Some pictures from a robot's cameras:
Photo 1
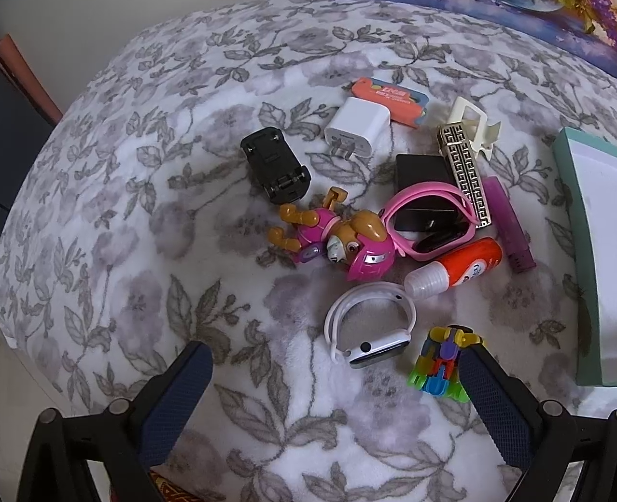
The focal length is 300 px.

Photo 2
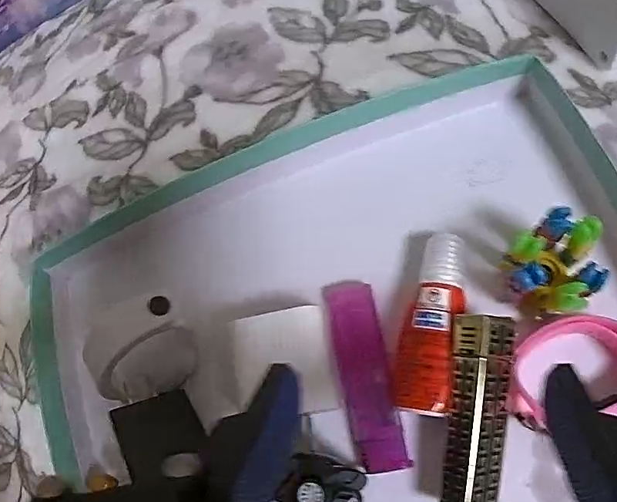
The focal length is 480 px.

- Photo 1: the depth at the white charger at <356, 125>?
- 21.6 centimetres
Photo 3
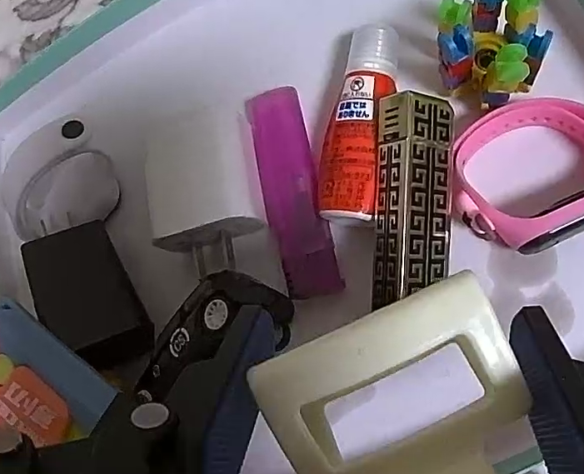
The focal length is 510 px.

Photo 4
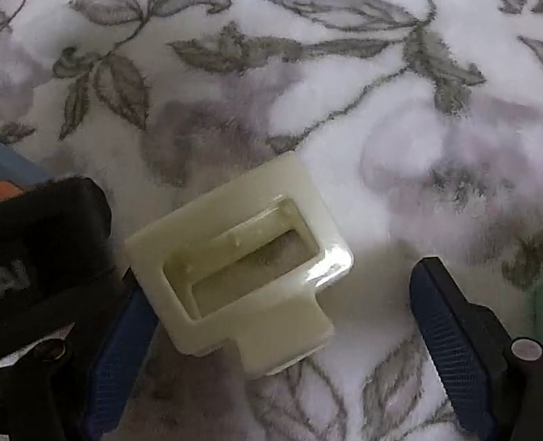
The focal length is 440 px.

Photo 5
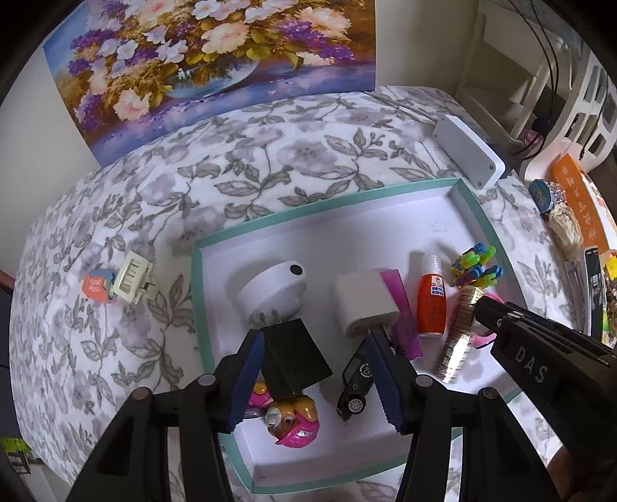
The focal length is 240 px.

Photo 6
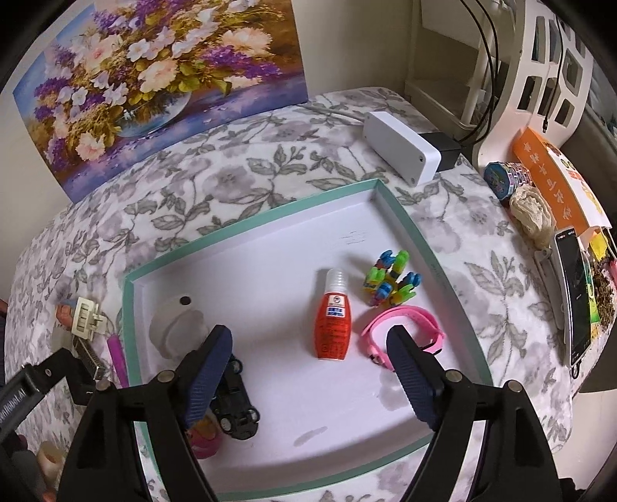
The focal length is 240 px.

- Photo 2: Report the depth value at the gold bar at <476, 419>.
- 15.4 centimetres
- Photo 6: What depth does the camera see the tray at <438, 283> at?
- 18.0 centimetres
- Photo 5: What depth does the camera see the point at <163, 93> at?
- 25.8 centimetres
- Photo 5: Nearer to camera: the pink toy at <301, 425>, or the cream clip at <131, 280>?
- the pink toy
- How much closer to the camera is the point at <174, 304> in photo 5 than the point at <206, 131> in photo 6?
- 13.8 centimetres
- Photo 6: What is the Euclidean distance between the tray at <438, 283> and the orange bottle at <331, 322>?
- 9.8 centimetres
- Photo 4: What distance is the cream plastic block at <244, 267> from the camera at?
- 12.9 centimetres
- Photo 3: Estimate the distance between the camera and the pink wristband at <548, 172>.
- 16.3 centimetres
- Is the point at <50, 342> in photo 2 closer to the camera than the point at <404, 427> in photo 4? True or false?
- false
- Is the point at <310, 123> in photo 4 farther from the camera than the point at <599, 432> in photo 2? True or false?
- true
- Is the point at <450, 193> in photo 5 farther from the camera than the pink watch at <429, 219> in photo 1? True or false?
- true
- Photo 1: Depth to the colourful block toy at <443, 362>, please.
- 14.6 centimetres
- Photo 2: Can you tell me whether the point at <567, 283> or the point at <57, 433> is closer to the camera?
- the point at <567, 283>
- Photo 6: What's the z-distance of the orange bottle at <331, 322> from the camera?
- 17.1 centimetres
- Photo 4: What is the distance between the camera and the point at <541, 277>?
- 11.6 centimetres
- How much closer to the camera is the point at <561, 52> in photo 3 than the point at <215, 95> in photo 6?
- 13.7 centimetres
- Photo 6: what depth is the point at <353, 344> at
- 18.1 centimetres
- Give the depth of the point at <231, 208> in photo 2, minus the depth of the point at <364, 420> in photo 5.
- 7.7 centimetres
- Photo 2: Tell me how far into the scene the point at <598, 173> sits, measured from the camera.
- 18.1 centimetres
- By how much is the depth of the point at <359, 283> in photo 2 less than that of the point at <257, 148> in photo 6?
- 9.5 centimetres
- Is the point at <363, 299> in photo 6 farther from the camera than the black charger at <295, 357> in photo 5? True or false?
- true
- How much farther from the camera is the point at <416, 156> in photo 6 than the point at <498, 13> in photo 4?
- 7.5 centimetres
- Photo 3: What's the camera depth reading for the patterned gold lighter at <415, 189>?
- 15.0 centimetres
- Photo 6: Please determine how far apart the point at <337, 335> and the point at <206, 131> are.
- 39.8 centimetres
